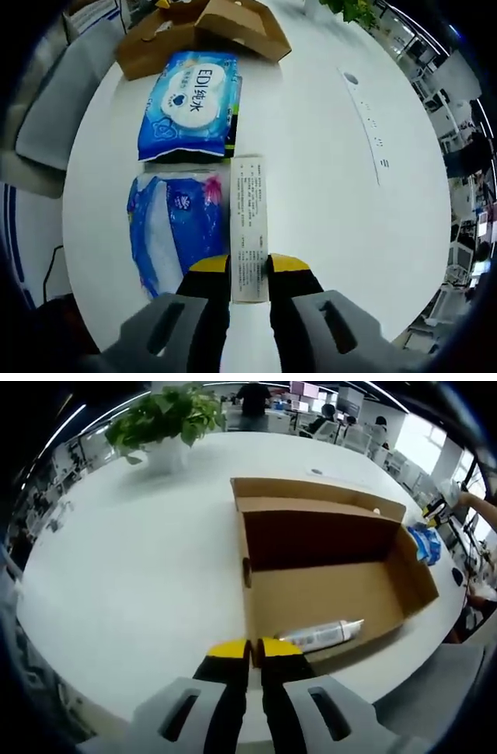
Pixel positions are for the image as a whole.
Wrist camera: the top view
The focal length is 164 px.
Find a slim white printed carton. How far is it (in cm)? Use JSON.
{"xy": [249, 221], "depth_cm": 12.4}
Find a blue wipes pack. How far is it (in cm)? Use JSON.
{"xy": [190, 100], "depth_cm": 16.5}
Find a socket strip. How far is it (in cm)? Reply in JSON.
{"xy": [365, 116], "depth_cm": 24.1}
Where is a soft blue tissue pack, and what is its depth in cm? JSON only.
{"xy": [177, 225], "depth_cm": 11.4}
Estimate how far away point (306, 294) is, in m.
0.06
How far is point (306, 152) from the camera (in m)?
0.21
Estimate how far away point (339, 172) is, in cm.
20.5
